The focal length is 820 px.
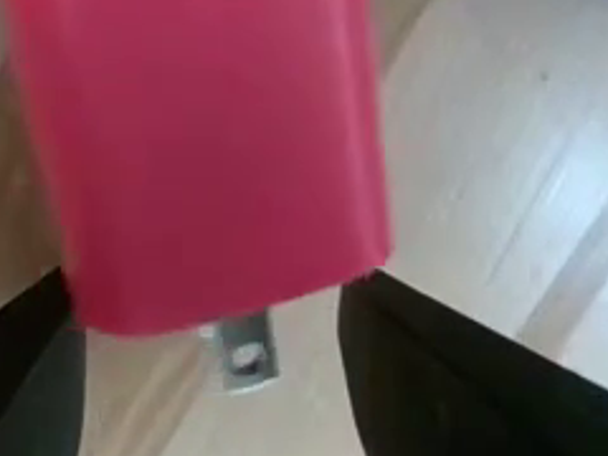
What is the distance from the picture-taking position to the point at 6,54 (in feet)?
0.31

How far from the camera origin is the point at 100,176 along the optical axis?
0.07 m

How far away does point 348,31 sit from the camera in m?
0.07

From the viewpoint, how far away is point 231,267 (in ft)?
0.26

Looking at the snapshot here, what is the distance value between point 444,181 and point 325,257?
0.05 m

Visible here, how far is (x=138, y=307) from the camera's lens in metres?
0.08

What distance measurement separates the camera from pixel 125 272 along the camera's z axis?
7.6 centimetres

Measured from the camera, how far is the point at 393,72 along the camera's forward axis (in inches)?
4.52

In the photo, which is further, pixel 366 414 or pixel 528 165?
pixel 528 165

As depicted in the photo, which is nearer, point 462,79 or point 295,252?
point 295,252

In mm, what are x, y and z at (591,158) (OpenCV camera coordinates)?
(42, -11, 133)

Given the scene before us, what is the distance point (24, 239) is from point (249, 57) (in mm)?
50

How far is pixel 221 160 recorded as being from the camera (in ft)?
0.24

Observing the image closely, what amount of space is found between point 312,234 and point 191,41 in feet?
0.07

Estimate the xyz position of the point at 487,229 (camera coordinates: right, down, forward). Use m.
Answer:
(0.027, 0.000, 0.132)

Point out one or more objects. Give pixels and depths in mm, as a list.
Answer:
- pink plug block (193, 79): 70 mm

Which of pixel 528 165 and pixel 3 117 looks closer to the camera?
pixel 3 117

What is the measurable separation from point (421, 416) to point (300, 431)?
0.05 meters
